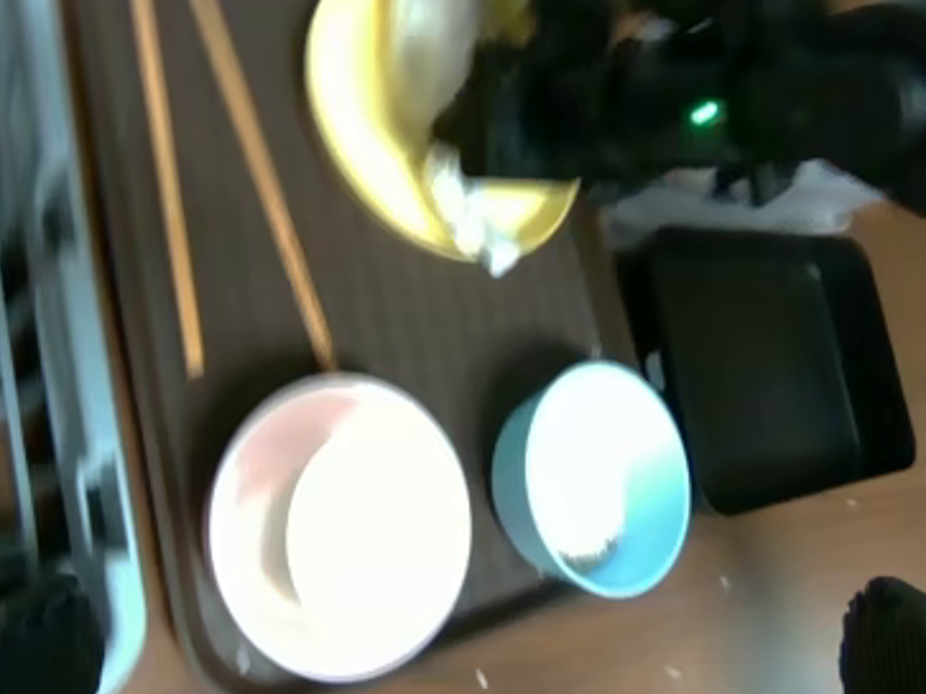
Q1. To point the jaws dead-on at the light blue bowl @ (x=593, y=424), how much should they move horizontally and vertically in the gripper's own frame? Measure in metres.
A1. Right: 0.078 meters; down: 0.187 meters

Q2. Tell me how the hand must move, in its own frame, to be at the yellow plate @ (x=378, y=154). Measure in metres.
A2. Left: 0.044 meters; down: 0.039 meters; forward: 0.379 meters

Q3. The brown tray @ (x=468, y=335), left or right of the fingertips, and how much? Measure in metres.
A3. Right: 0.005 meters

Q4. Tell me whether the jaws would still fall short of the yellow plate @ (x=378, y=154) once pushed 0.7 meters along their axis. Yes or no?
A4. No

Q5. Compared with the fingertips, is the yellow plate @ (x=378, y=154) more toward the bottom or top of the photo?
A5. Top

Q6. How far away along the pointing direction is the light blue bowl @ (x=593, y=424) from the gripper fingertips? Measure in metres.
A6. 0.339 meters

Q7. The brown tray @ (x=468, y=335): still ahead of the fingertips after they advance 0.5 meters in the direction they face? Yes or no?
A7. No

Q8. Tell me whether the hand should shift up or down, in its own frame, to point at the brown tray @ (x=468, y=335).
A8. Down

